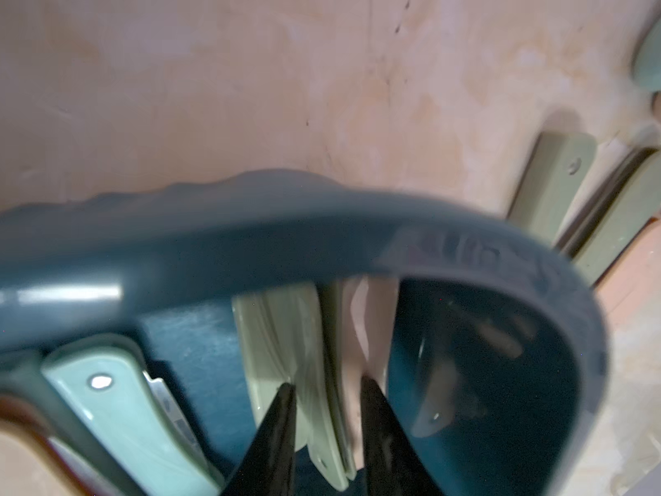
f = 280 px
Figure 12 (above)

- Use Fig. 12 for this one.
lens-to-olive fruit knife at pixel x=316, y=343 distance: 9 cm
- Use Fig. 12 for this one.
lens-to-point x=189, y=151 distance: 8 cm
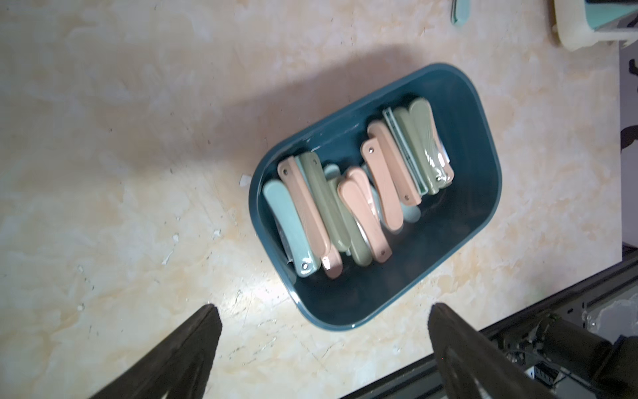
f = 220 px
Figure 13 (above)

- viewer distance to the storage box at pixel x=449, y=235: 24 cm
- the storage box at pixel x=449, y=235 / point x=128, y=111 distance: 33 cm
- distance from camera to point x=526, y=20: 32 cm
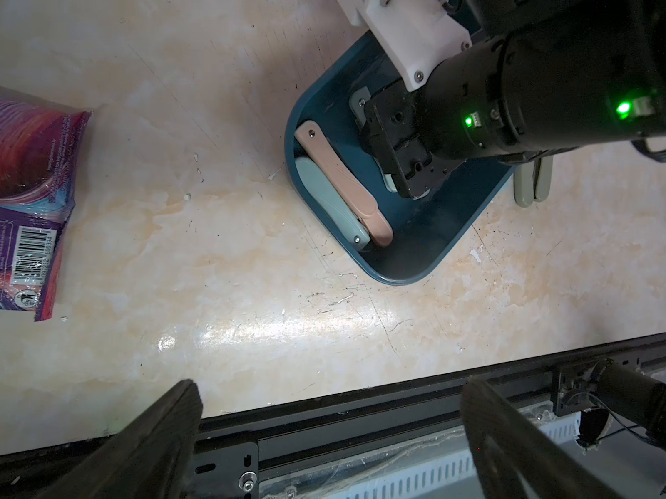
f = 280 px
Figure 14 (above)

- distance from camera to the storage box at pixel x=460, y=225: 24 cm
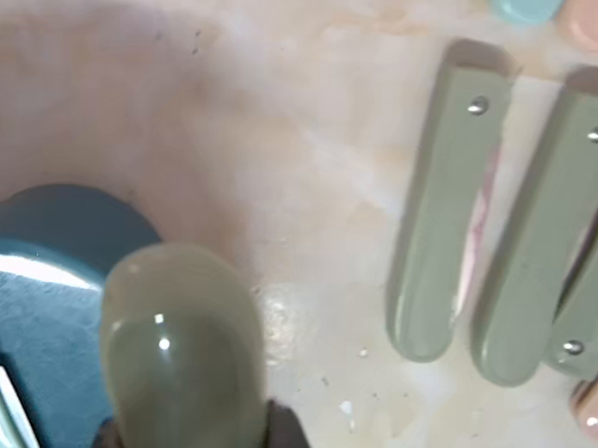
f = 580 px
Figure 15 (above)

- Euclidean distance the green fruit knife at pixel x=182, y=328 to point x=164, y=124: 12 cm
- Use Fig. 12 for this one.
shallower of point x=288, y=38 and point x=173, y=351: point x=288, y=38
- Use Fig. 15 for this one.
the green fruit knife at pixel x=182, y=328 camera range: 9 cm
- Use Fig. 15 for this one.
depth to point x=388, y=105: 20 cm
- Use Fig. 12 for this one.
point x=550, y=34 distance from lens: 9 cm
